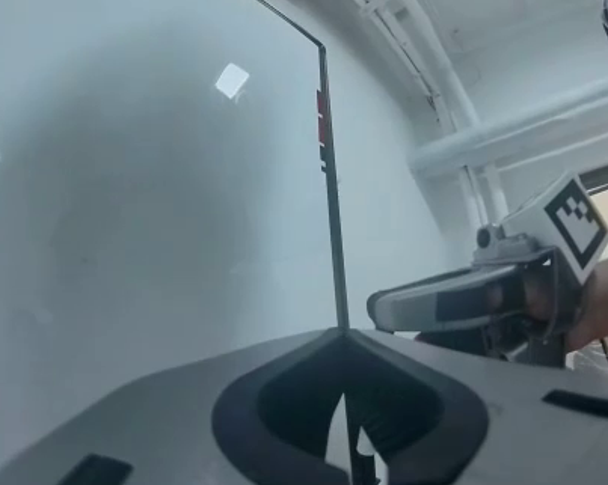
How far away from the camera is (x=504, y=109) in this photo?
1.142m

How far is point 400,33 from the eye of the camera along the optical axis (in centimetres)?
106.4

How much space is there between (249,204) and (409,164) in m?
1.563

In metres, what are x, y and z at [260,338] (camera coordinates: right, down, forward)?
(-0.044, 0.093, 0.219)

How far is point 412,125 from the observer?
1756 mm

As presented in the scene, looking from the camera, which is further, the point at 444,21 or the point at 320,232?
the point at 444,21

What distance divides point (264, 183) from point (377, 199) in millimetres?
922

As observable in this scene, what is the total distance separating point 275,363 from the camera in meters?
0.074

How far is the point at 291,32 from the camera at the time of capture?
13.34 inches

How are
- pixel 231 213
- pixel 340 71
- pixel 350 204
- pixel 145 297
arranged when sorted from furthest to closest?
pixel 340 71 > pixel 350 204 > pixel 231 213 > pixel 145 297

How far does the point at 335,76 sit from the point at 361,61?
1.823ft

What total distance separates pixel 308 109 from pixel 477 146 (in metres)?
1.426

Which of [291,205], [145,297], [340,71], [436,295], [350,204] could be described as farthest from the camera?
[340,71]

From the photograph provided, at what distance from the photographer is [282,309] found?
0.241 m

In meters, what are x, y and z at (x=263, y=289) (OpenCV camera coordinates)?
(-0.041, 0.048, 0.231)

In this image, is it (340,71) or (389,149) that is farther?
(389,149)

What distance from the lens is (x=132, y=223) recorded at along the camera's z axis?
164mm

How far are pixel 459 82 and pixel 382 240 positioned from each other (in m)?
1.392

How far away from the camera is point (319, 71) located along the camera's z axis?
1.225 ft

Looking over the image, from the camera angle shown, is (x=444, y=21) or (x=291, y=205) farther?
(x=444, y=21)

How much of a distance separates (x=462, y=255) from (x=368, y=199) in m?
1.190

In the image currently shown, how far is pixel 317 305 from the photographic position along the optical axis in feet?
0.895

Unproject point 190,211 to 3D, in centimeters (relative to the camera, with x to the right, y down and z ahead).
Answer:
(-10.1, -2.6, 19.7)
